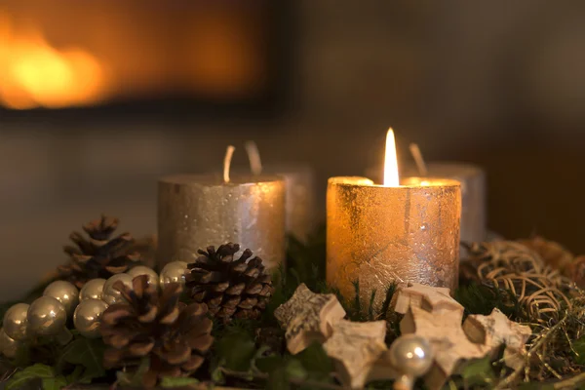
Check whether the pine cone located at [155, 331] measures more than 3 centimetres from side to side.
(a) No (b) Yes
b
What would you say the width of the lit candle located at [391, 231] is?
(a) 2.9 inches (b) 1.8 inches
a
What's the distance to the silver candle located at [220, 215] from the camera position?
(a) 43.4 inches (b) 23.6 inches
b
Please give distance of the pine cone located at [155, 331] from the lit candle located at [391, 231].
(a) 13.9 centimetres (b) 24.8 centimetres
a
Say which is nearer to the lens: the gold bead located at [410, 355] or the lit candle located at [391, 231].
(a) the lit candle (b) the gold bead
b
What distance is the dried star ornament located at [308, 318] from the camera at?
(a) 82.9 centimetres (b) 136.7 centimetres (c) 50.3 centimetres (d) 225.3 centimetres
c
